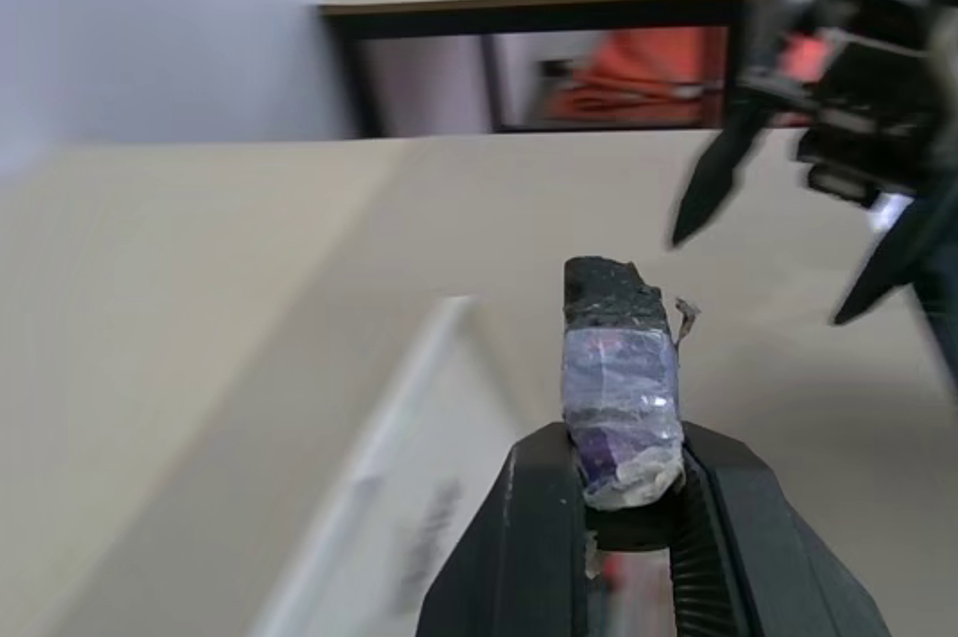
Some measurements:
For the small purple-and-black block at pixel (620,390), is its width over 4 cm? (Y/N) N
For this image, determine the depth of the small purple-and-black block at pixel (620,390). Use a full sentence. Seen from the camera, the small purple-and-black block at pixel (620,390) lies at a depth of 9.2 cm.
